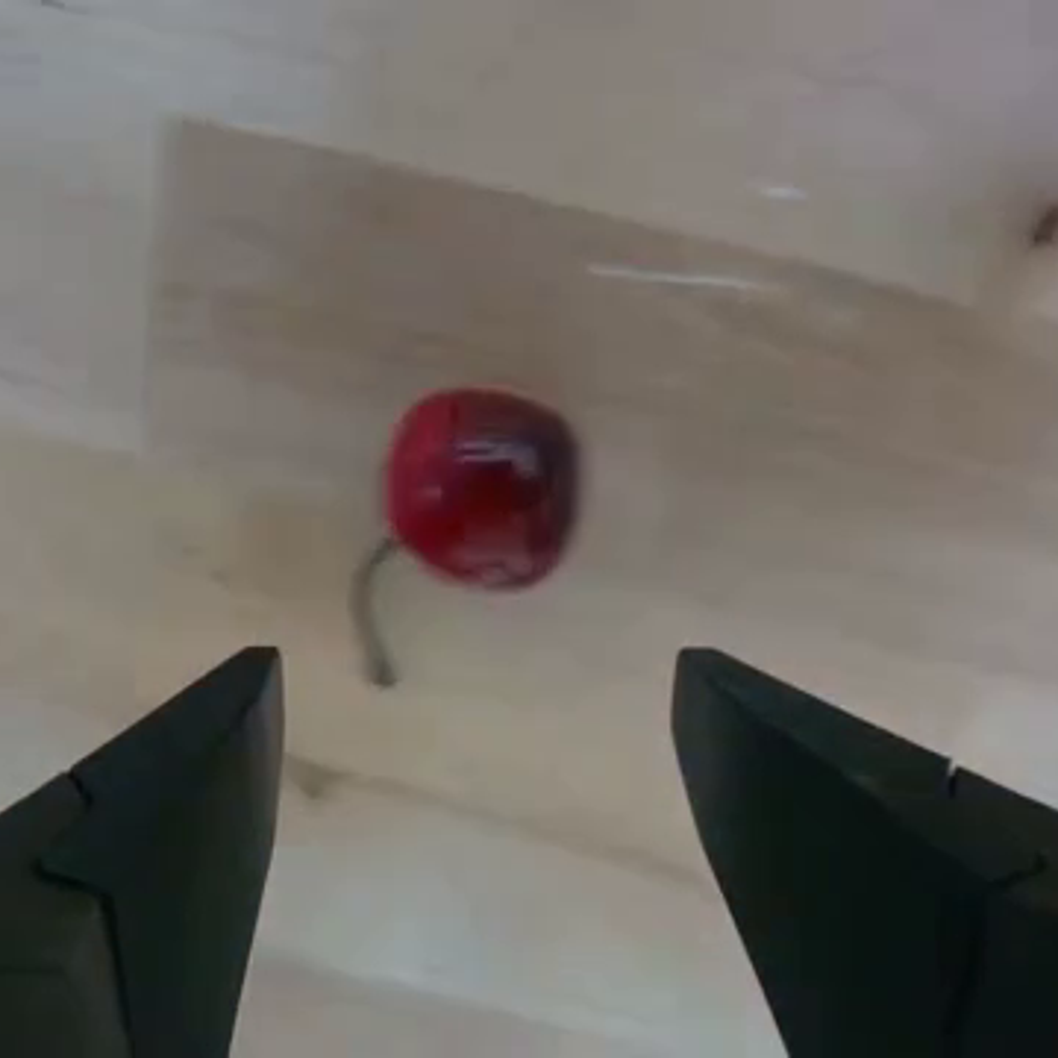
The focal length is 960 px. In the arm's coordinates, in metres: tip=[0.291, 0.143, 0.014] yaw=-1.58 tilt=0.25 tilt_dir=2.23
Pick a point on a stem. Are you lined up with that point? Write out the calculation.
Stem: at (365, 612)
Where the gripper would land: (523, 600)
Gap right in the picture ≈ -0.021 m
Gap up in the picture ≈ -0.004 m
Picture right, in the arm's axes = (cos(yaw), sin(yaw)) = (cos(-1.58), sin(-1.58)) = (-0.009, -1.000)
Picture up, in the arm's axes = (-sin(yaw), cos(yaw)) = (1.000, -0.009)
Move = gap right * picture right + gap up * picture up = -0.021 * (-0.009, -1.000) + (-0.004) * (1.000, -0.009) = (-0.004, 0.021) m
New position = tip + move = (0.291, 0.143) + (-0.004, 0.021) = (0.287, 0.164) m
Length of the move = sqrt((-0.004)^2 + 0.021^2) = 0.021 m
Lined up (within 0.02 m)? 0.021 >= 0.02, so no
